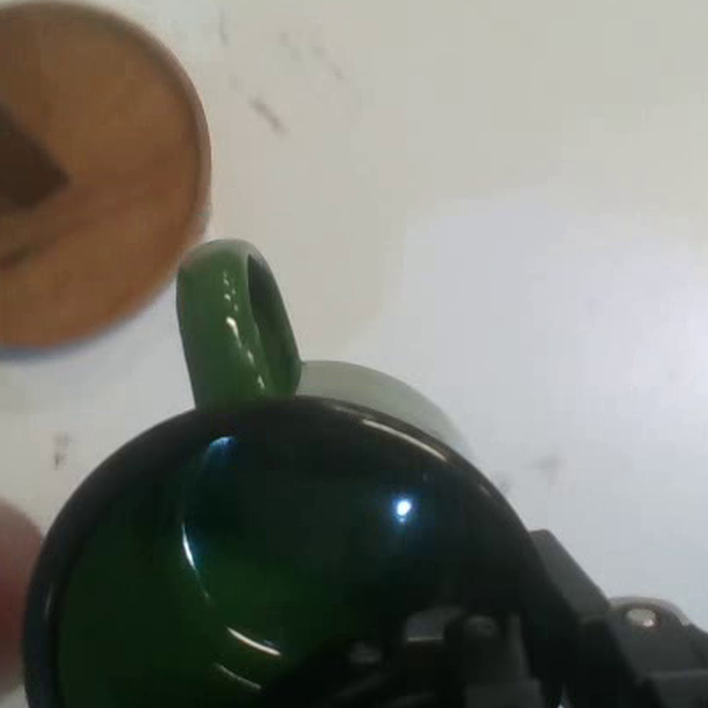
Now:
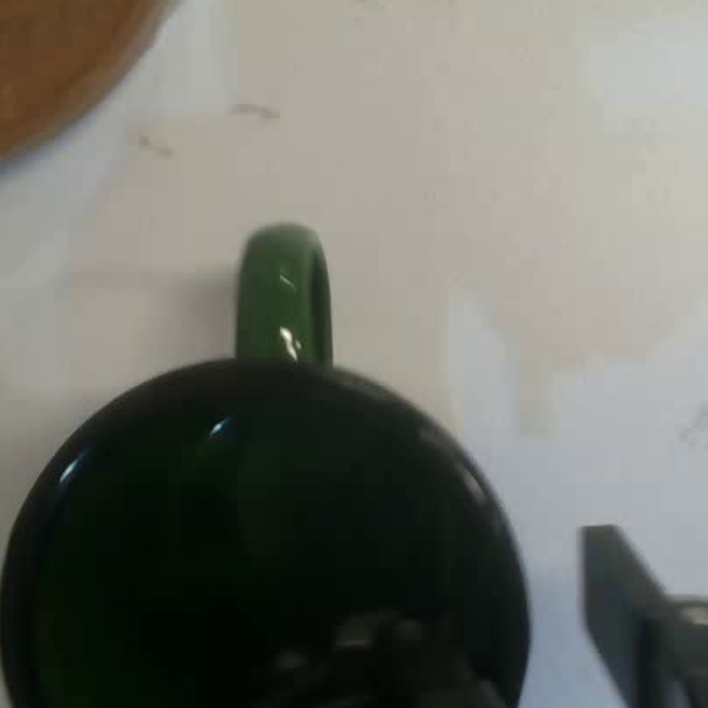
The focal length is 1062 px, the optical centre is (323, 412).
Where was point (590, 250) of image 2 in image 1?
[423, 390]
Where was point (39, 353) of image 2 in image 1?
[101, 448]
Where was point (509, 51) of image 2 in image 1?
[376, 281]
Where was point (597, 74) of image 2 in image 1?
[425, 293]
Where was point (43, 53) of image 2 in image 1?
[116, 278]
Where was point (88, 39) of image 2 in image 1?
[142, 271]
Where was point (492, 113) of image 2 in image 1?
[367, 313]
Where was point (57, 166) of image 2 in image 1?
[118, 340]
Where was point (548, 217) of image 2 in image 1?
[399, 371]
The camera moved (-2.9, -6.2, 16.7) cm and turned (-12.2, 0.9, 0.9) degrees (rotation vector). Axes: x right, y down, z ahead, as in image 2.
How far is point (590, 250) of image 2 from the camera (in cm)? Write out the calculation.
Same point in image 1: (423, 390)
Lens distortion: small
Corrected for the turn = (423, 390) rotated by (12.2, -0.9, -0.9) degrees = (406, 158)
Shift in x = 406 - 590 = -184 px
Pixels from centre = 406 - 323 = 83 px
Depth = (focal length · move right - pixels from centre · move ahead) / shift = (1062 · (-2.9) - 83 · 16.7) / (-184) = (-3079.8 - 1386.1) / (-184) = -4465.9 / (-184) = 24.3 cm
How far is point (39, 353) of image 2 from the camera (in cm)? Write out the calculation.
Same point in image 1: (101, 448)
Lens distortion: small
Corrected for the turn = (101, 448) rotated by (12.2, -0.9, -0.9) degrees = (79, 223)
Shift in y = 223 - 353 = -130 px
Pixels from centre = 223 - 412 = -189 px
Depth = (focal length · move down - pixels from centre · move ahead) / shift = (1062 · (-6.2) - (-189) · 16.7) / (-130) = (-6584.4 - (-3156.3)) / (-130) = -3428.1 / (-130) = 26.4 cm
